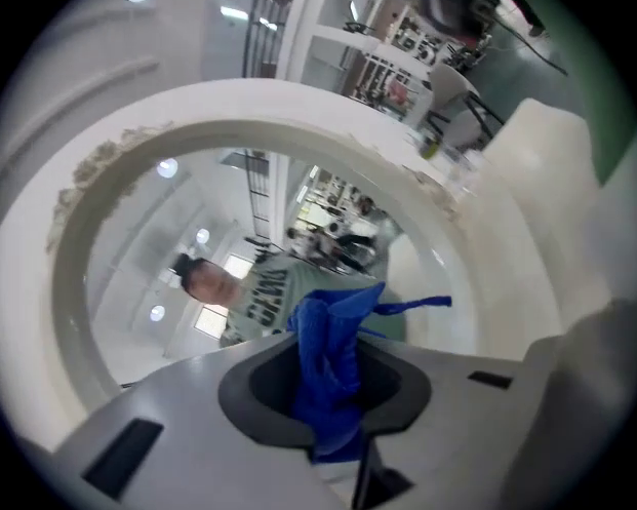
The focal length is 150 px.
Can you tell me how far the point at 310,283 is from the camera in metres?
0.555

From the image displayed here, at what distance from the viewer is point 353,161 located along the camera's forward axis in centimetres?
25.4

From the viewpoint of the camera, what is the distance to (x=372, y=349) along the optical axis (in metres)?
0.078

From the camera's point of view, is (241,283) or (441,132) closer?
(441,132)

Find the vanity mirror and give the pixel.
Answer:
[196,261]

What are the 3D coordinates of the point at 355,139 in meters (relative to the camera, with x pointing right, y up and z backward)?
(0.079, 0.250, -0.284)

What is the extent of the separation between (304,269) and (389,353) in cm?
53.2

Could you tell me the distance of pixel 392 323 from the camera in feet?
1.583

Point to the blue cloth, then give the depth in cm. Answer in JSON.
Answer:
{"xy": [333, 367], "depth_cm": 8.3}

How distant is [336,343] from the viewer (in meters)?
0.085

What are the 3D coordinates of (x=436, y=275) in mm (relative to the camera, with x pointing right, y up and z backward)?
(198, -35, -223)

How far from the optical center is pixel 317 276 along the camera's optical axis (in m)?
0.583

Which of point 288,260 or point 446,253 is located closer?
point 446,253

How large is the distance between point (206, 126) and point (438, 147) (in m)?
0.451

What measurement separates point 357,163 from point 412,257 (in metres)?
0.475

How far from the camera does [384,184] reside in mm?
252

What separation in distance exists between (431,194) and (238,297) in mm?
684

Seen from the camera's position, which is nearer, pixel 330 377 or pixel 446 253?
pixel 330 377

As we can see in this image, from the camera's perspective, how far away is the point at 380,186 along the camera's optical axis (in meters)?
0.258
